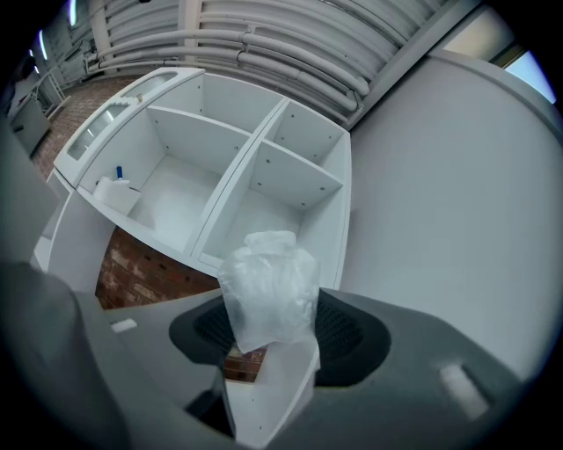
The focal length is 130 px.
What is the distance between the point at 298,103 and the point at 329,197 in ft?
1.33

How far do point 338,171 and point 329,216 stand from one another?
0.17m

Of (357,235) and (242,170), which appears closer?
(242,170)

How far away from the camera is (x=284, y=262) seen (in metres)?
0.08

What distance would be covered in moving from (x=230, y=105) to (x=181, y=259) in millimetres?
664

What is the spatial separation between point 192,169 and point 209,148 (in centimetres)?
16.3

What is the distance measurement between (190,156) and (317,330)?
0.60 metres

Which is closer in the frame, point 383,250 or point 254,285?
point 254,285

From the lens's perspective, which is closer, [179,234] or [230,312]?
[230,312]

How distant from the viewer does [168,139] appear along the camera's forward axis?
34.9 centimetres

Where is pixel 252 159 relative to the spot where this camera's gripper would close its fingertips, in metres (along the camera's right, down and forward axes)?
(-0.061, -0.212, 0.204)

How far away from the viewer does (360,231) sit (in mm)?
625

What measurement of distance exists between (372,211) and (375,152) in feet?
1.41

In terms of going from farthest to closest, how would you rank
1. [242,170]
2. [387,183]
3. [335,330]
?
[387,183] → [242,170] → [335,330]

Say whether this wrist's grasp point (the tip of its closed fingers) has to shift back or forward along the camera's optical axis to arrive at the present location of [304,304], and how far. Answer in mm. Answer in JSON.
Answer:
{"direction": "back", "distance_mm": 30}

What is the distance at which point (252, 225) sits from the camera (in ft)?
1.59

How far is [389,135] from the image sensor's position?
0.59m

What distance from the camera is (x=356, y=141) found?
0.94 meters

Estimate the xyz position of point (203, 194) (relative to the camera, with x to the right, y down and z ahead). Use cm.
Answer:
(-28.7, -10.6, 45.3)

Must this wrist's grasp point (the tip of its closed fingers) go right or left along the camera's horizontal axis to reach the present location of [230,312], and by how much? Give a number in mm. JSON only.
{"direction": "left", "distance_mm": 24}

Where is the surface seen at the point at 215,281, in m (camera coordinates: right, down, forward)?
(-0.247, 0.224, 0.452)

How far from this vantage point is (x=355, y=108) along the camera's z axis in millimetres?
733

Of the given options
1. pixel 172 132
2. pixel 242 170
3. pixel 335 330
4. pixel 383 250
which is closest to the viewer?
pixel 335 330

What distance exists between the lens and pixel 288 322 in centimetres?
7.3

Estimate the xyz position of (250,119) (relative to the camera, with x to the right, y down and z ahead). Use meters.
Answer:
(-0.139, -0.482, 0.523)

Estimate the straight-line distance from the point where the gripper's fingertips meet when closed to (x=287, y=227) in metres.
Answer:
0.42

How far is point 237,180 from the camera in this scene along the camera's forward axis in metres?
0.25
